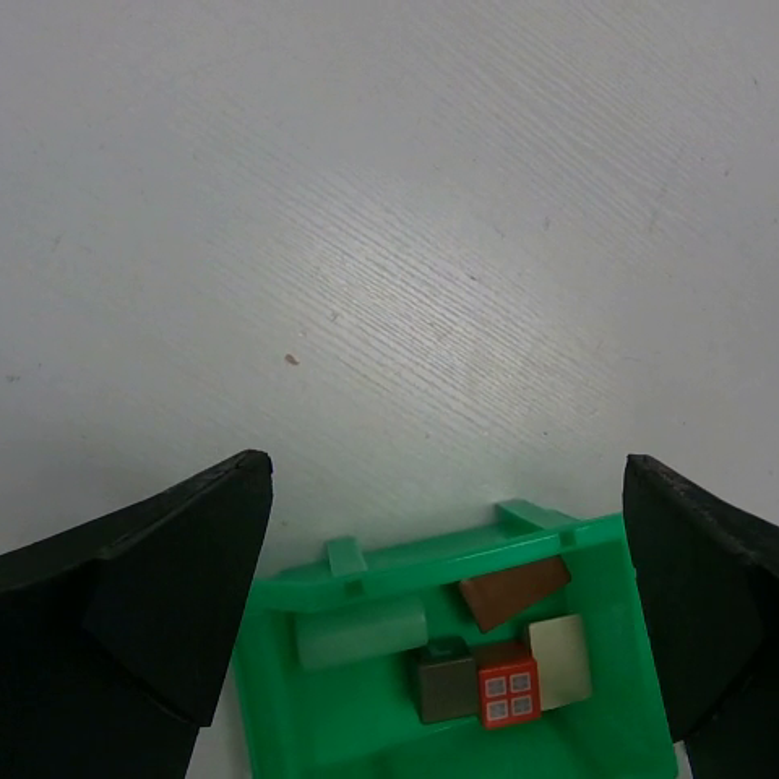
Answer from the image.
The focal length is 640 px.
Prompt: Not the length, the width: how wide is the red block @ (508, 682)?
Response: 0.029 metres.

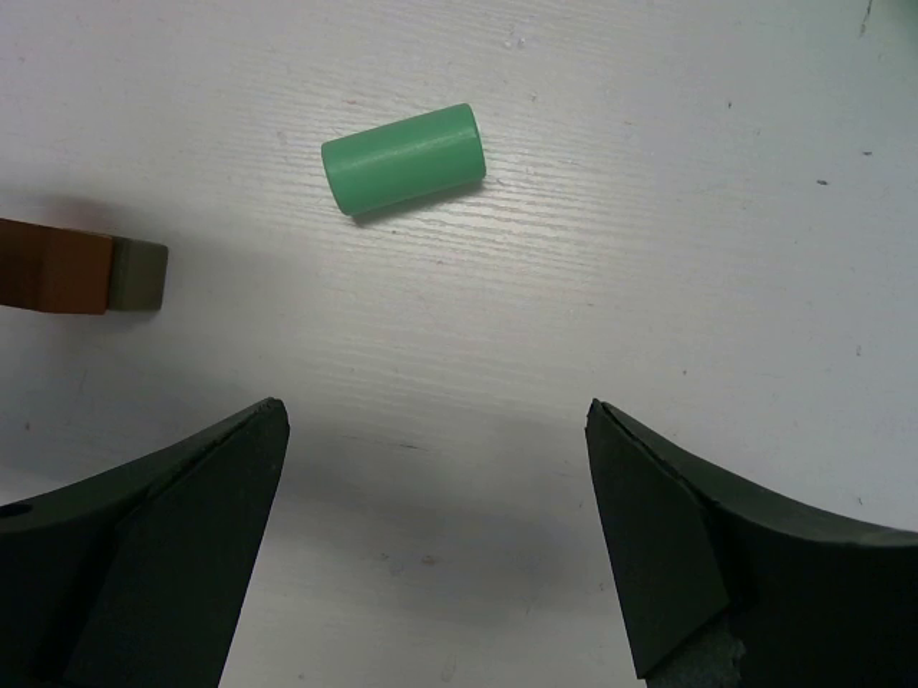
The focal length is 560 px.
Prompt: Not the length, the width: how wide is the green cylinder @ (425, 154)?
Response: 0.028 metres.

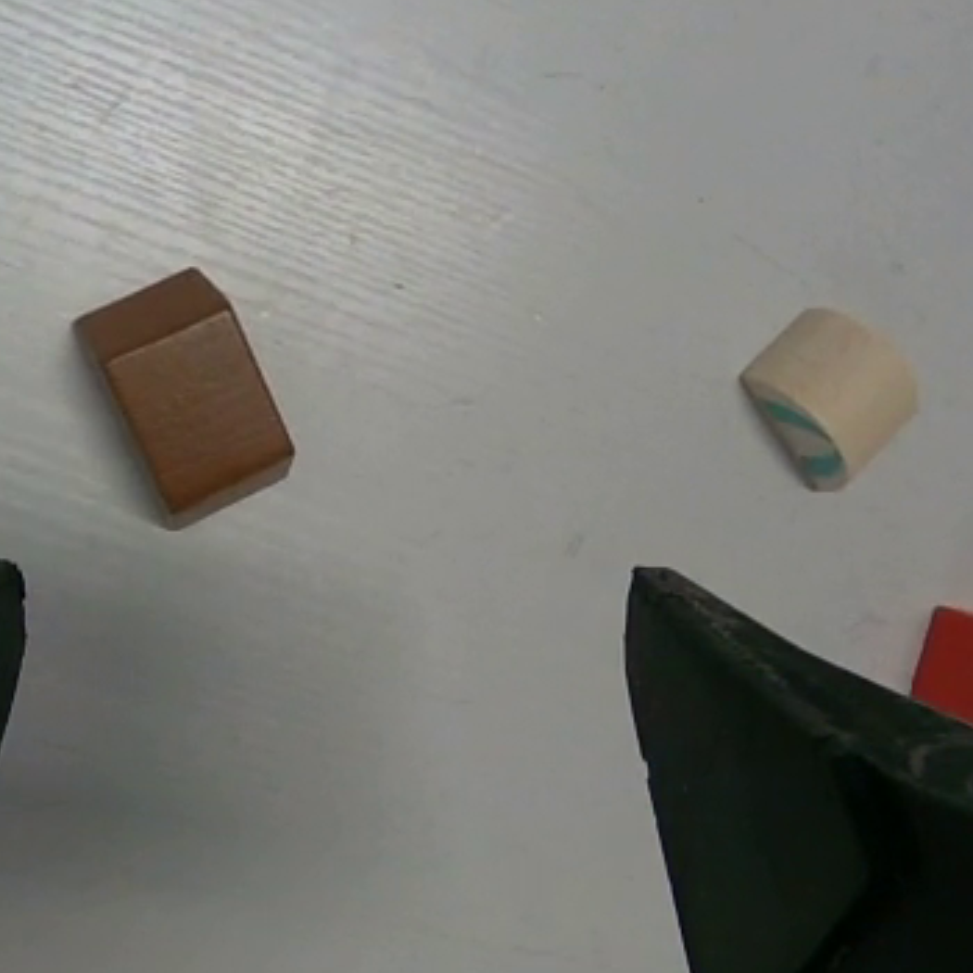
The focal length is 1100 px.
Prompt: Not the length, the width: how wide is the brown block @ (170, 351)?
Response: 0.029 metres.

